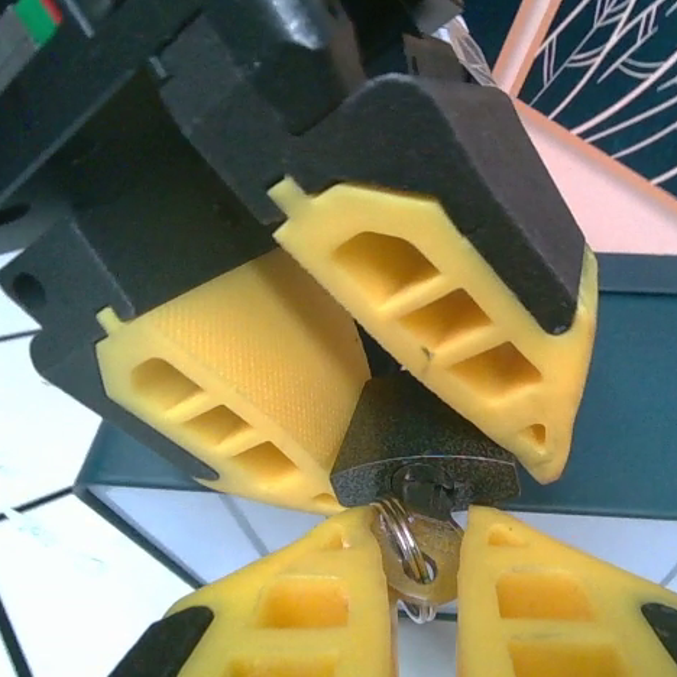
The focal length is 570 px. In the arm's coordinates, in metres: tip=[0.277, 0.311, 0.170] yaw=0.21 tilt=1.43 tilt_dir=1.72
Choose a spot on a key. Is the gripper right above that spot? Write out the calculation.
Key: at (412, 547)
Going straight down, the gripper lands at: (421, 546)
Gap right in the image ≈ -0.003 m
Gap up in the image ≈ -0.003 m
Image right, in the arm's axes = (cos(yaw), sin(yaw)) = (cos(0.21), sin(0.21)) = (0.978, 0.208)
Image up, in the arm's axes = (-sin(yaw), cos(yaw)) = (-0.208, 0.978)
Move = gap right × image right + gap up × image up = -0.003 × (0.978, 0.208) + (-0.003) × (-0.208, 0.978) = (-0.002, -0.004) m
Target = tip + move = (0.277, 0.311) + (-0.002, -0.004) = (0.275, 0.307) m
Length of the move = √((-0.002)² + (-0.004)²) = 0.004 m
Lined up (within 0.02 m)? 0.004 < 0.02, so yes
